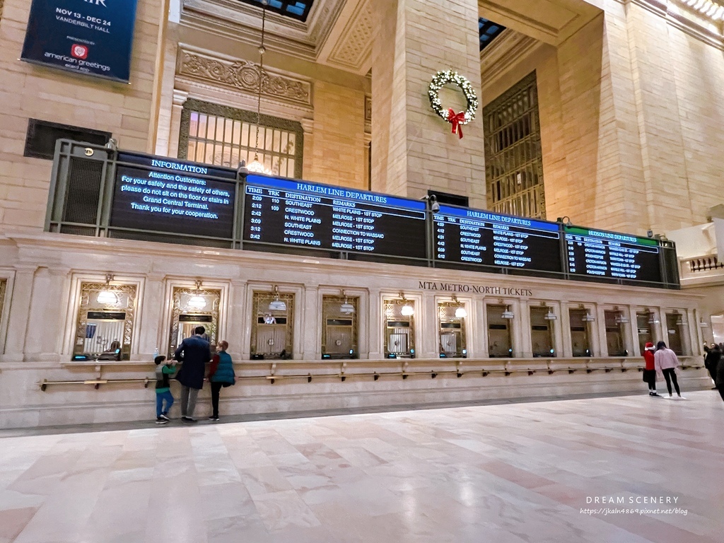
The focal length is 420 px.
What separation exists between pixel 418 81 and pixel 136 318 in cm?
1110

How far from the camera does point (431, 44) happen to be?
47.0 feet

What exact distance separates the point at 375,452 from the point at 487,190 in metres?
22.0

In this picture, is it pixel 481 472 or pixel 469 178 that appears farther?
pixel 469 178

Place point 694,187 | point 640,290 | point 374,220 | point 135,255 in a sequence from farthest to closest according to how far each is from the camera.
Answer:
point 694,187 → point 640,290 → point 374,220 → point 135,255

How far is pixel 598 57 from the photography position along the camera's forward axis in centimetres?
1869

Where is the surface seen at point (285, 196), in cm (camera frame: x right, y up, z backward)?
(-167, 162, -913)

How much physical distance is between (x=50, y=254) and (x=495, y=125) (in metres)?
23.7

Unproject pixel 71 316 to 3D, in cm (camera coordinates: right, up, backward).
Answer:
(-516, -80, -746)

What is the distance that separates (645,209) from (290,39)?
1766cm

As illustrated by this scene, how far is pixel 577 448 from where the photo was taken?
5.39 meters

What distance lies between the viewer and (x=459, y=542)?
286 cm

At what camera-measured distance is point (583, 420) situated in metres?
7.40

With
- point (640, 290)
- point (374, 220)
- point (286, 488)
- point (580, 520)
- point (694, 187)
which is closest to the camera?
point (580, 520)

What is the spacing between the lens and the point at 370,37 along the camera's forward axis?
1930cm

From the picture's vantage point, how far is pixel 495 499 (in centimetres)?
366

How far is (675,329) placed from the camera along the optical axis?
46.6ft

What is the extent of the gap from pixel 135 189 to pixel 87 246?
1.38m

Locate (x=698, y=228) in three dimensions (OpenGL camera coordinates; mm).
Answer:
(12900, 1641, -16141)

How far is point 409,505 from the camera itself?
3.53 meters

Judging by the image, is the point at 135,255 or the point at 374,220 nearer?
the point at 135,255

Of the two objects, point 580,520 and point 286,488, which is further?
point 286,488

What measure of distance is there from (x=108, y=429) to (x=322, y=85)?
60.6 feet
